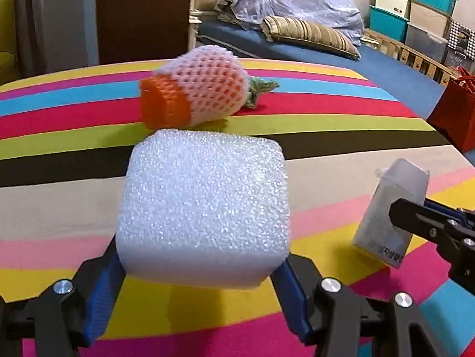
object width the white foam block near (205, 207) = 2.6 inches
farther from viewpoint the white foam block near (205, 207) vs the striped tablecloth near (26, 273) = The striped tablecloth
shallower of the bed near (388, 67) and the green scrap near (261, 88) = The green scrap
